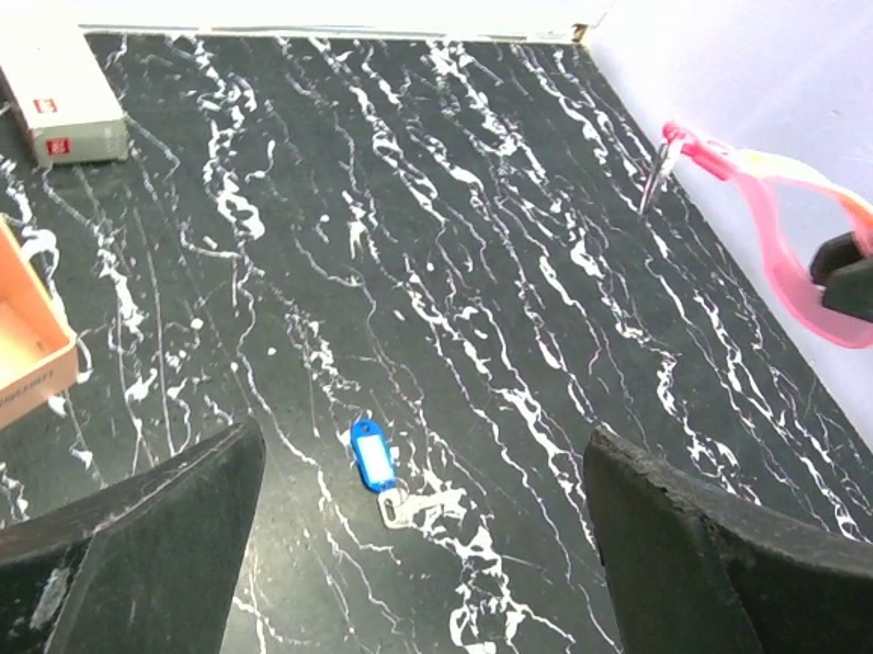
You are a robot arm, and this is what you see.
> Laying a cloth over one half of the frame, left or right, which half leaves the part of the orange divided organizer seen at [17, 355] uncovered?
right
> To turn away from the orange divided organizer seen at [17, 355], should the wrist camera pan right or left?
right
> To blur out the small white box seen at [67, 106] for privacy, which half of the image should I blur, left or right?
left
